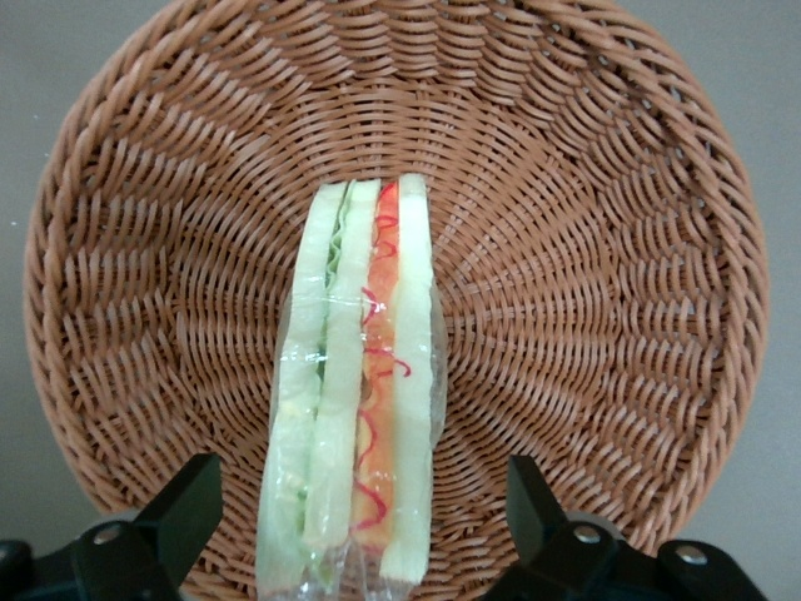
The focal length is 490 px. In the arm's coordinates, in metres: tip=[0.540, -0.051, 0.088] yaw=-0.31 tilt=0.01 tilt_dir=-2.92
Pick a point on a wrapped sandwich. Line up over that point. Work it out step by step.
Wrapped sandwich: at (353, 401)
Spot straight below the gripper: (367, 462)
Gap right in the picture ≈ -0.003 m
Gap up in the picture ≈ 0.026 m
Picture right, in the arm's axes = (cos(yaw), sin(yaw)) = (cos(-0.31), sin(-0.31)) = (0.952, -0.305)
Picture up, in the arm's axes = (-sin(yaw), cos(yaw)) = (0.305, 0.952)
Move = gap right · picture right + gap up · picture up = -0.003 · (0.952, -0.305) + 0.026 · (0.305, 0.952) = (0.005, 0.026) m
New position = tip + move = (0.540, -0.051) + (0.005, 0.026) = (0.545, -0.025) m
Distance to move = √(0.005² + 0.026²) = 0.026 m
Lined up already (within 0.02 m)? 0.026 ≥ 0.02, so no
